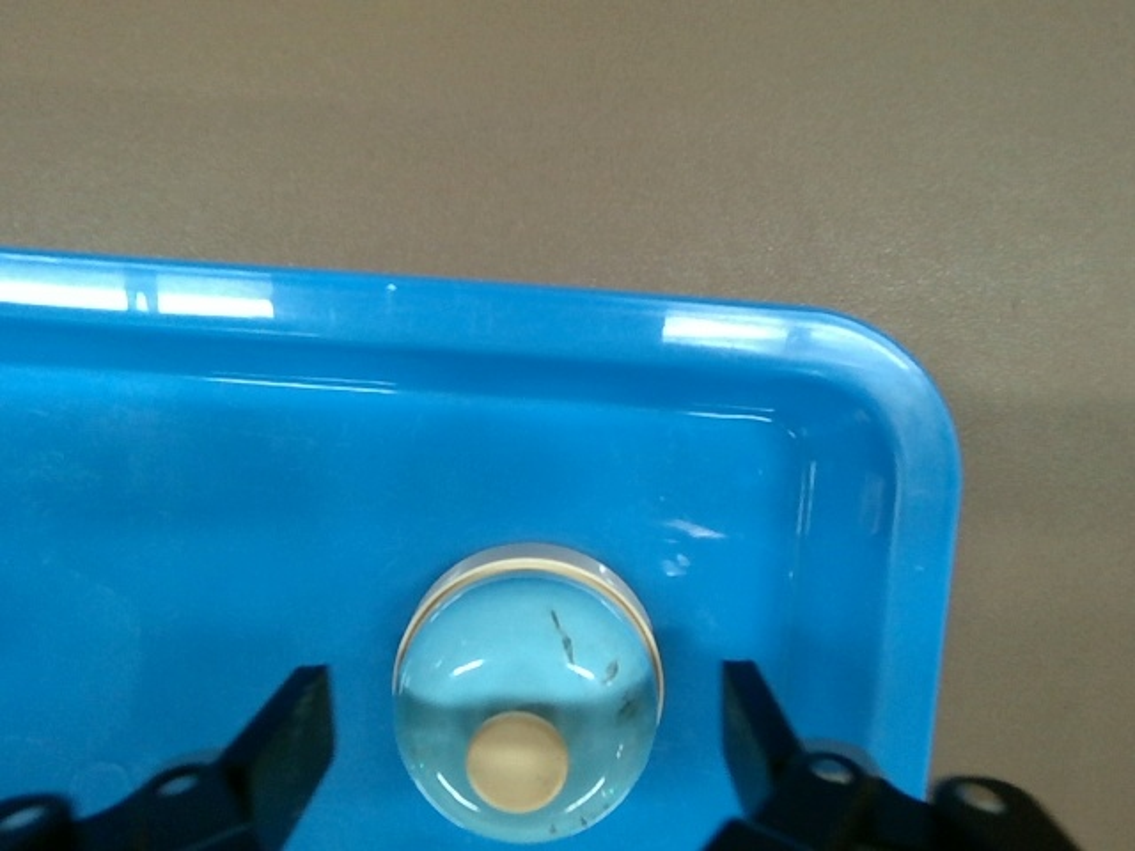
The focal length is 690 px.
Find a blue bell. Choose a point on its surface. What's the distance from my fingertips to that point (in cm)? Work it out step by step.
Where the fingertips would meet: at (526, 678), depth ≈ 16.4 cm
Blue bell: at (531, 685), depth ≈ 13.6 cm
Forward = object depth - fingertip depth = 13.6 - 16.4 = -2.8 cm
Right of the fingertips ≈ 0.3 cm
Down from the fingertips ≈ -0.9 cm
Straight-line distance = √(forward² + right² + down²) = √((-2.8)² + 0.3² + (-0.9)²) = 3.0 cm
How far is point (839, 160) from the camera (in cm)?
17.0
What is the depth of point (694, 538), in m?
0.173
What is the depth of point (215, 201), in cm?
16.8
